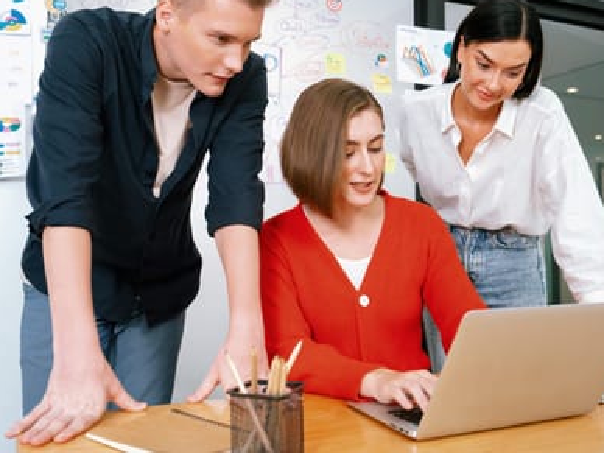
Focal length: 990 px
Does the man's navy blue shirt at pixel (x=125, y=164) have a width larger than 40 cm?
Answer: yes
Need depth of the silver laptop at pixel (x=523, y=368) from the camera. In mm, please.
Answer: 1420 mm
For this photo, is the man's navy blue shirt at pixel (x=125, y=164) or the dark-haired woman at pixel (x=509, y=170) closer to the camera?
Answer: the man's navy blue shirt
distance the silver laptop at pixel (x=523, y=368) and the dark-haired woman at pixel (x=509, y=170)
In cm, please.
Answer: 88.0 cm
